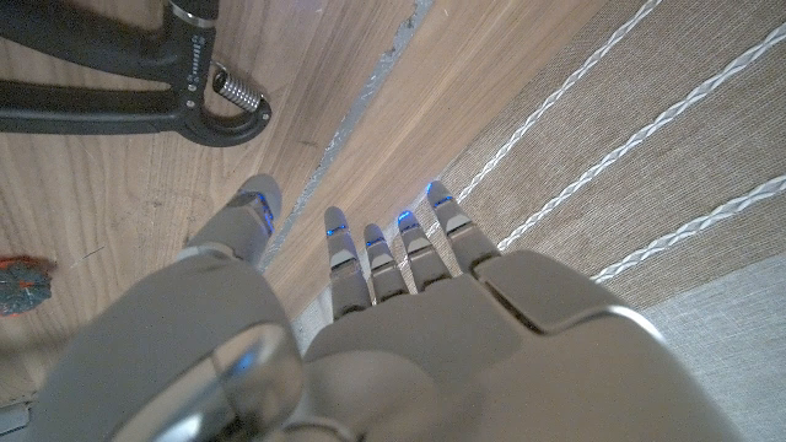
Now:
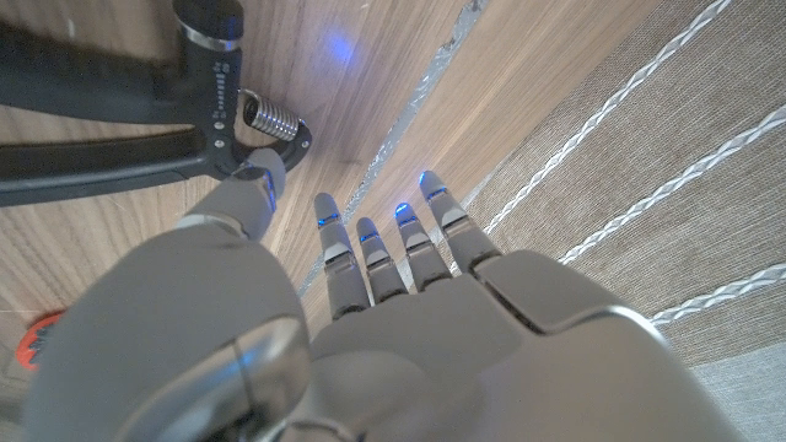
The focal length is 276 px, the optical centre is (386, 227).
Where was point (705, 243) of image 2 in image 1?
[594, 235]
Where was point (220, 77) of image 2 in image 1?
[196, 47]
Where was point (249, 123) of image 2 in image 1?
[218, 90]
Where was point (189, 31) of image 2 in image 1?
[175, 7]
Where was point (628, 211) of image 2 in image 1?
[542, 209]
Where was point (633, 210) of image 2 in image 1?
[545, 208]
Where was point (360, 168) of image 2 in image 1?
[317, 151]
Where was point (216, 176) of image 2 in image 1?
[185, 134]
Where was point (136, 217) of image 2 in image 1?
[103, 169]
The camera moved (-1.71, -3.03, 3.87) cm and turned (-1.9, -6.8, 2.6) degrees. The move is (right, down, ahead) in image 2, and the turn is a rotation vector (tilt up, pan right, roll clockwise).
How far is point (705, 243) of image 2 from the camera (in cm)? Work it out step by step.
Match in image 1: (594, 235)
Lens distortion: small
Without the rotation = (594, 235) rotated by (1.9, 6.8, -2.6) degrees = (651, 215)
Shift in x = 651 - 705 = -54 px
Pixels from centre = 651 - 386 = 265 px
Depth = (focal length · move right - pixels from centre · move ahead) / shift = (276 · (-1.71) - 265 · 3.87) / (-54) = (-471.96 - 1025.55) / (-54) = -1497.51 / (-54) = 27.7 cm
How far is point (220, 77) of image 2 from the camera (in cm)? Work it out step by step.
Match in image 1: (196, 47)
Lens distortion: small, but non-square pixels can throw off triangulation
Depth ≈ 11.6 cm
